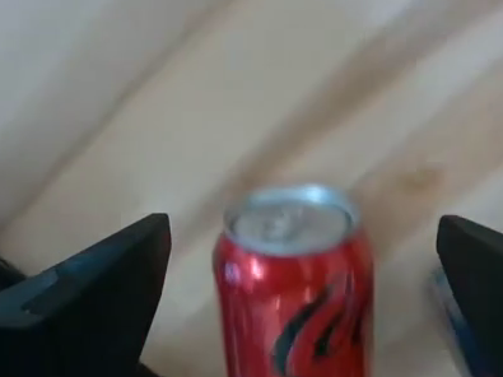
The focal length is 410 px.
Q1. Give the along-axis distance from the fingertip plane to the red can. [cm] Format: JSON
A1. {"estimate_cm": 2.4}

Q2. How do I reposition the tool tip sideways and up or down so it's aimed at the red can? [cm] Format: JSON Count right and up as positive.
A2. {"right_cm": -0.1, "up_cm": -2.5}

